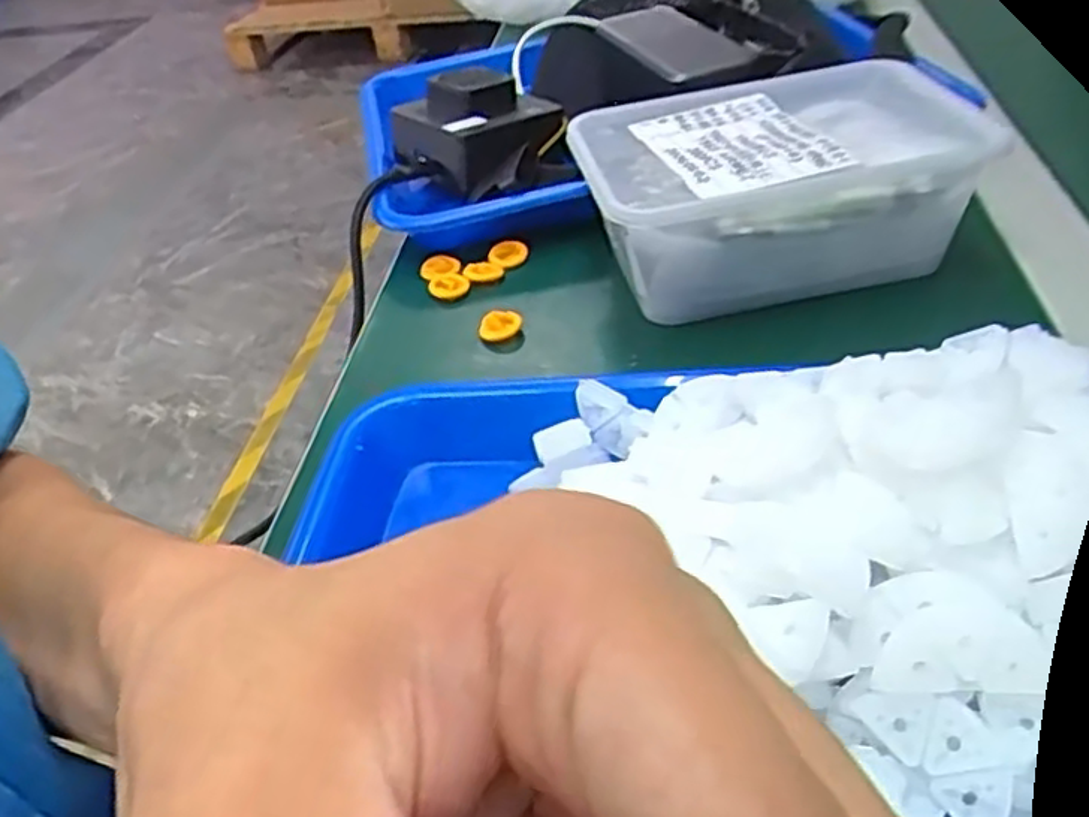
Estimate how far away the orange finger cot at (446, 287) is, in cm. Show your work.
Edge pixels: (427, 287), (471, 287)
True size ≈ 2.2 cm
Size in pixels = 471 − 427 = 44 px
Focal length ≈ 900 px
Distance = focal length × true size ÷ size in pixels = 900 × 2.2 ÷ 44 = 45.0 cm
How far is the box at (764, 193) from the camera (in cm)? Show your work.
Edge pixels: (602, 222), (1013, 139)
True size ≈ 19.4 cm
Size in pixels = √((1013 − 602)² + (222 − 139)²) = 419 px
Distance = focal length × true size ÷ size in pixels = 900 × 19.4 ÷ 419 = 41.7 cm
